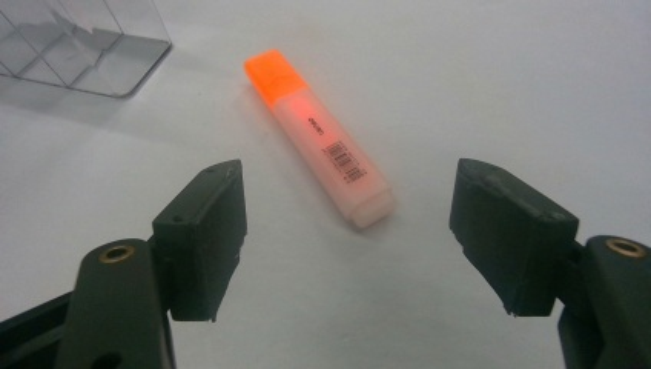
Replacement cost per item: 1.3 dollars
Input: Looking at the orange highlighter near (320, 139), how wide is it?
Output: About 2.4 cm
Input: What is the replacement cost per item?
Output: 1.3 dollars
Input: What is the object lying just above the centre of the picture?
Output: A highlighter pen
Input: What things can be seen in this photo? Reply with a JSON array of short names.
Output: ["orange highlighter", "clear plastic holder", "black gripper fingers", "white surface"]
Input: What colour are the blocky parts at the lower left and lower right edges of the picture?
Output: Black or dark grey
